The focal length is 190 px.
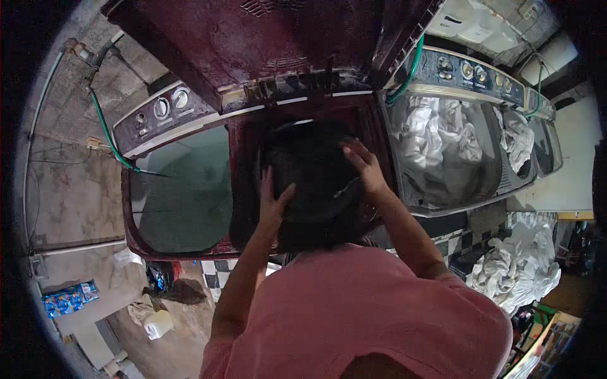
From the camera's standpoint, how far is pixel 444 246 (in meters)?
1.333

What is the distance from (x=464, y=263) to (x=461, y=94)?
146.0cm

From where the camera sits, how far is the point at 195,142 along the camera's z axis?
766 mm

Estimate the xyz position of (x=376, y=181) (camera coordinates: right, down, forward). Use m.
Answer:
(0.133, -0.018, 0.380)

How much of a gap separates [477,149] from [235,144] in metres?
0.913

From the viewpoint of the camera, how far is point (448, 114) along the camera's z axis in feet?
2.030

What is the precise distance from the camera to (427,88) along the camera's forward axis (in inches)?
18.44

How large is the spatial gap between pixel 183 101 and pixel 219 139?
423 mm

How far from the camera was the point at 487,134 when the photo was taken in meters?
0.545

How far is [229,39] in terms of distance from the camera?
0.804 feet

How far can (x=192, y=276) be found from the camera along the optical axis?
129.9 cm

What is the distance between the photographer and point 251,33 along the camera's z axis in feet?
0.808

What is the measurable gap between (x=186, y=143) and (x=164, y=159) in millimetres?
140

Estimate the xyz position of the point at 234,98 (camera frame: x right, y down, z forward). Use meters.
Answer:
(-0.188, -0.225, 0.408)

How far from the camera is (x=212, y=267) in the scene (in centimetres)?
131.6

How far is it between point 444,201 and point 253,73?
0.689 m

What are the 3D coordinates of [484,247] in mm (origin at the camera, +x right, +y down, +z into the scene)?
(1603, 536, 1197)
